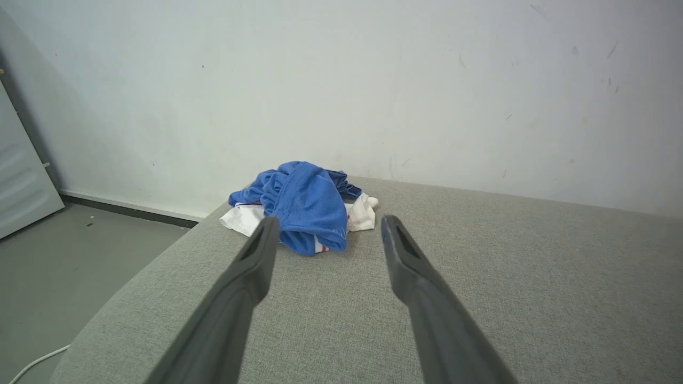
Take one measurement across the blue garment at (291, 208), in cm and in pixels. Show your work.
Real size ≈ 10.7 cm
Edge pixels: (282, 242), (304, 161)
Size in the image = √((304 − 282)² + (242 − 161)²) = 84 px
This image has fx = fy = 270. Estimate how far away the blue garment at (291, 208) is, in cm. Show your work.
Distance = focal length × real size ÷ size in the image = 270 × 10.7 ÷ 84 = 34.4 cm
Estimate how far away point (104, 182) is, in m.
1.079
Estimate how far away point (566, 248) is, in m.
0.330
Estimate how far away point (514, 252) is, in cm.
32.4
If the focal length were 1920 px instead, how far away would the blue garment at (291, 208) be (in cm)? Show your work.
Distance = focal length × real size ÷ size in the image = 1920 × 10.7 ÷ 84 = 244.6 cm
